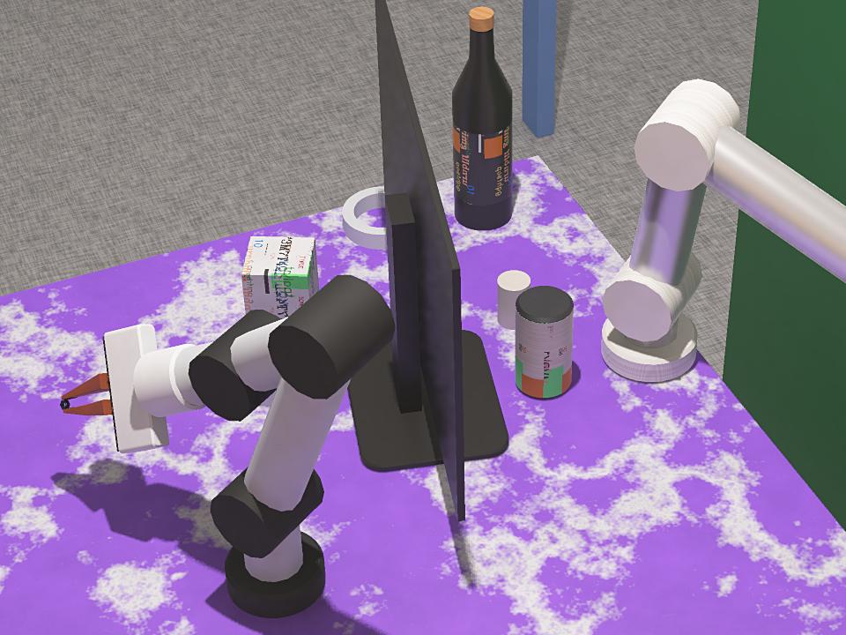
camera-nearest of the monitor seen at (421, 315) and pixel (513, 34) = the monitor seen at (421, 315)
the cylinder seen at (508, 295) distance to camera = 7 feet
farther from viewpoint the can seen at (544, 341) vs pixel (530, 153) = pixel (530, 153)
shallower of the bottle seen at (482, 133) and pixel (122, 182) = the bottle seen at (482, 133)
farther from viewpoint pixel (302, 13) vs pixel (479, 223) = pixel (302, 13)
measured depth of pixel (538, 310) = 7 feet
